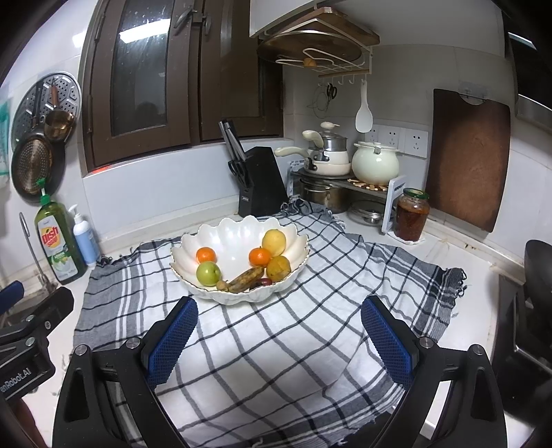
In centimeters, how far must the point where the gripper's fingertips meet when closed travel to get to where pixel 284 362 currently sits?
19.3

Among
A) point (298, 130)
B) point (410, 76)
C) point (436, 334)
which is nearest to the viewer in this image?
point (436, 334)

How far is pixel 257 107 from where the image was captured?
724 millimetres

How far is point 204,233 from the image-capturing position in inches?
19.70

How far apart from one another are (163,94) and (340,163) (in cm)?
63.2

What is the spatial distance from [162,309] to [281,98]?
86.3 centimetres

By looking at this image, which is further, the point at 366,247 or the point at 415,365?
the point at 366,247

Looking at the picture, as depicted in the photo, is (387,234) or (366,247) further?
(387,234)

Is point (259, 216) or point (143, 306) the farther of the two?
point (259, 216)

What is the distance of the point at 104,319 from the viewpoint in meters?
0.295

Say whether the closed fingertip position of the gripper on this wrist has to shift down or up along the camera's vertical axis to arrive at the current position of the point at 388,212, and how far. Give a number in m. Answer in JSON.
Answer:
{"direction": "up", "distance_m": 0.107}

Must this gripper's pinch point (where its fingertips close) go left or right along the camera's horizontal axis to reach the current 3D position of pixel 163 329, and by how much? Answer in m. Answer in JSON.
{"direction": "left", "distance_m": 0.051}

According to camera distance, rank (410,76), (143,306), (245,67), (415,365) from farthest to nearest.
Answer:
1. (245,67)
2. (410,76)
3. (143,306)
4. (415,365)

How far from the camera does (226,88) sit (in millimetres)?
618

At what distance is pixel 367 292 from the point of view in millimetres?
385

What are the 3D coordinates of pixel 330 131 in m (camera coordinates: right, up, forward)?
(0.186, 0.380, 0.685)

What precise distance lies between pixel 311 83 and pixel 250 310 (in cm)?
84.8

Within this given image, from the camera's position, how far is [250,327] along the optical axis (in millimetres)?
321

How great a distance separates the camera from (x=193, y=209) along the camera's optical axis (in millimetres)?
663

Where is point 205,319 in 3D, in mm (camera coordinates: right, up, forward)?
(-126, -141, 332)

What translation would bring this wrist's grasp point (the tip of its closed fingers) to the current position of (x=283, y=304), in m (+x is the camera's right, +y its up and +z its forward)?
(0.006, -0.084, 0.237)

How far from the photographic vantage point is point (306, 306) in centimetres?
36.0

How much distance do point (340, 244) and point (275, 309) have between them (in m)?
0.264

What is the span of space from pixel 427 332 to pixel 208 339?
36.1 cm

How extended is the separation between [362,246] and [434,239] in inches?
12.20

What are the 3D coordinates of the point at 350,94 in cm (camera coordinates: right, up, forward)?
(24.9, 50.1, 59.2)

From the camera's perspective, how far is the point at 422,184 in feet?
1.917
